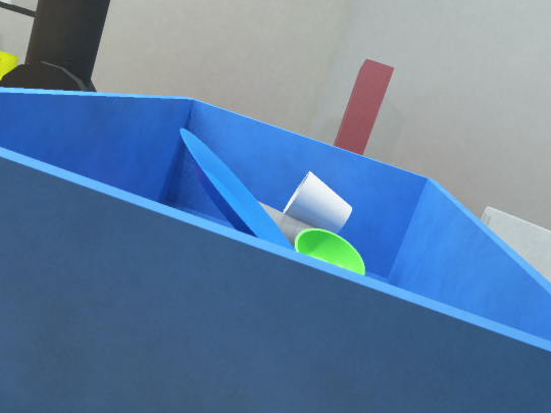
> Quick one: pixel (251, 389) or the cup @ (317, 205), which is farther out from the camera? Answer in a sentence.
In terms of distance to the camera, between the cup @ (317, 205) and pixel (251, 389) the larger belongs to the cup @ (317, 205).
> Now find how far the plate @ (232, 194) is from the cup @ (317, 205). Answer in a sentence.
The direct distance between the cup @ (317, 205) and the plate @ (232, 194) works out to 13.0 centimeters.
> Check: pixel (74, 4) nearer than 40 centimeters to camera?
no
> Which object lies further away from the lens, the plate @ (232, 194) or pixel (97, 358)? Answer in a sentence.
As for the plate @ (232, 194) and pixel (97, 358), the farther away is the plate @ (232, 194).
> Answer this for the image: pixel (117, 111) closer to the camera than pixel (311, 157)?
yes
